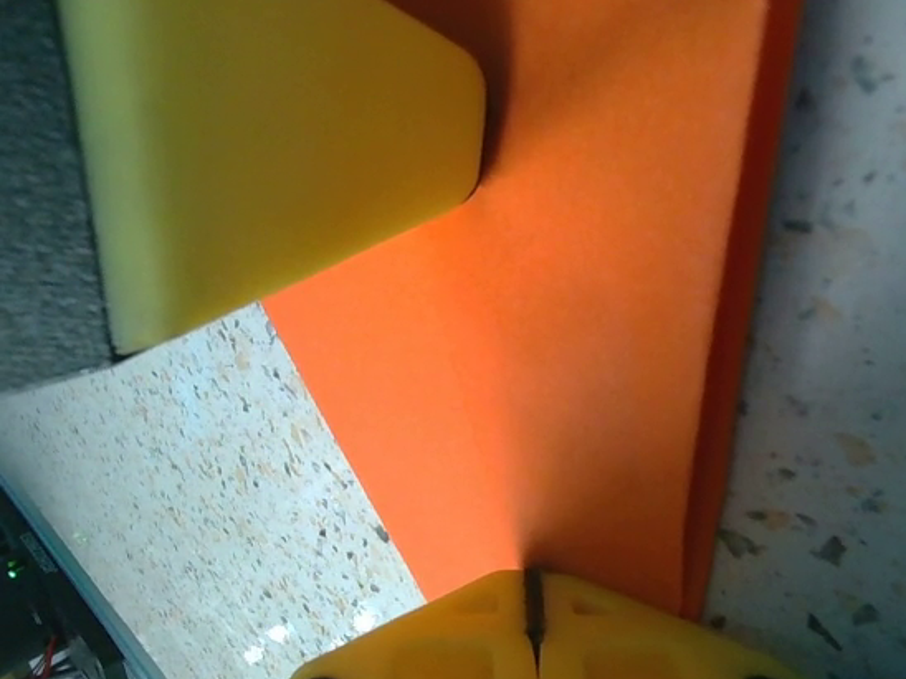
the flat paper at pixel (x=581, y=346) from gripper fingertips ... 42 mm
